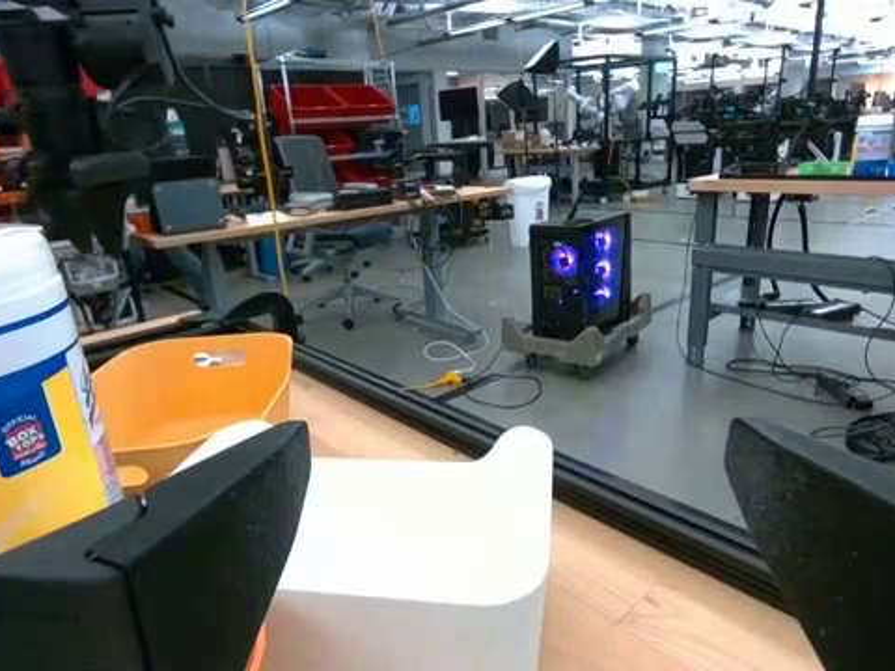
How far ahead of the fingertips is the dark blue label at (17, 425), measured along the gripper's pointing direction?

5.1 centimeters.

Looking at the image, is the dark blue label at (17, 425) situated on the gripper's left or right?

Left.

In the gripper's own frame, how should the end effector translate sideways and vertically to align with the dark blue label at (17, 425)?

Left 13.2 centimeters, then down 2.5 centimeters.

